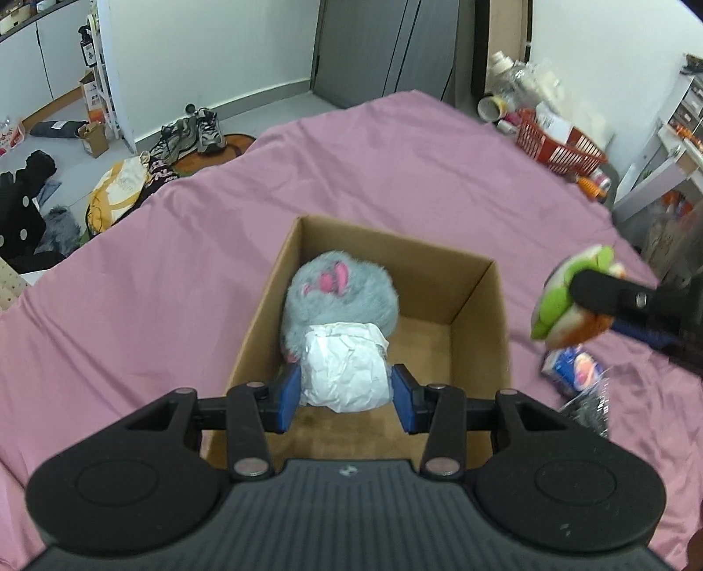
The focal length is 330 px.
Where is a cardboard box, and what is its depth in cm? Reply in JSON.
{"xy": [96, 103], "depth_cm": 102.1}
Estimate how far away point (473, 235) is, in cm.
36.7
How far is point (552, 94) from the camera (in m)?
0.604
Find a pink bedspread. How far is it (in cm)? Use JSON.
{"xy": [150, 310], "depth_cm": 26.9}
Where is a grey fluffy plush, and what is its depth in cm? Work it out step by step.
Position in the image: (369, 298)
Edges: (283, 313), (392, 285)
Size in pixels = sqrt((392 - 283)^2 + (313 - 285)^2) = 113 px
Physical size ≈ 8.1 cm
Depth = focal length * physical size / size in pixels = 330 * 8.1 / 113 = 23.7 cm
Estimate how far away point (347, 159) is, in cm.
40.9
